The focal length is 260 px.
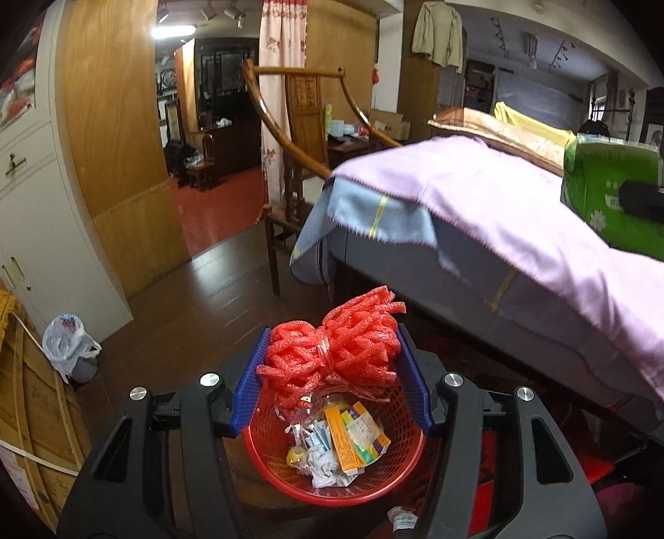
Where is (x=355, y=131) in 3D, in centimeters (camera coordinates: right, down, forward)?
(20.5, -124.4, 212.5)

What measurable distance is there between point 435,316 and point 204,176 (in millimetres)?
3173

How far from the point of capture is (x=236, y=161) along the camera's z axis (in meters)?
2.98

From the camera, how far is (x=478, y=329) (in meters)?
0.23

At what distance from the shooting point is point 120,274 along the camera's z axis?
42.69 inches

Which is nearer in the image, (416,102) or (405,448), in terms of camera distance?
(405,448)

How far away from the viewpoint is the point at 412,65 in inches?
73.99

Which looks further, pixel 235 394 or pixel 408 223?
pixel 408 223

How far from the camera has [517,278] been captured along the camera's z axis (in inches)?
6.83

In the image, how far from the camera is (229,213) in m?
2.09

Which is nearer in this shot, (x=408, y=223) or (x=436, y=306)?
(x=408, y=223)

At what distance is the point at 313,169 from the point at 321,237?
0.45 meters

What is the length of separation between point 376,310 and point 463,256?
0.13 m

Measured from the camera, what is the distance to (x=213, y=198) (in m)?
2.37

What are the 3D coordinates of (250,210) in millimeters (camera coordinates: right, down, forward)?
(-716, -484, 2119)

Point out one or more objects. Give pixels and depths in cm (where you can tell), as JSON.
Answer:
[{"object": "grey cabinet", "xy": [37, 232]}, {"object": "round red plastic mesh basket", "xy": [399, 469]}, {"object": "dark wooden floor", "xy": [208, 299], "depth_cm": 114.5}, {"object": "tied white plastic bag", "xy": [67, 340]}]

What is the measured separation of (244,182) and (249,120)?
0.99 metres

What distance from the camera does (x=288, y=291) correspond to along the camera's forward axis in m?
1.21
